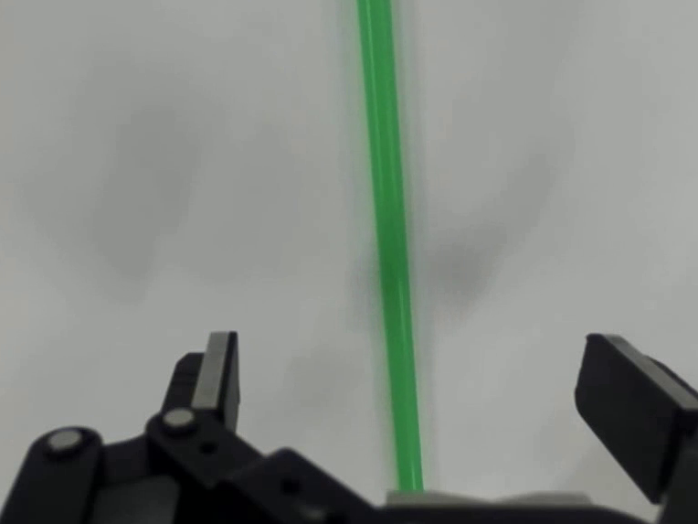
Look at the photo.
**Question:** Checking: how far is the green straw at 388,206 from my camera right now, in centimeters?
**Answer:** 17.5 centimeters

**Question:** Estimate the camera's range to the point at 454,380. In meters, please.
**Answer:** 0.195 meters

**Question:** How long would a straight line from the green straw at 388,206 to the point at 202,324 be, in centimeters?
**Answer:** 6.6 centimeters

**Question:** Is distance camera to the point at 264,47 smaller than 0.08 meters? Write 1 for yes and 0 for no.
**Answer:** 0

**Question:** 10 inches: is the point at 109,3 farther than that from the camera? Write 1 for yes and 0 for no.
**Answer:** 0

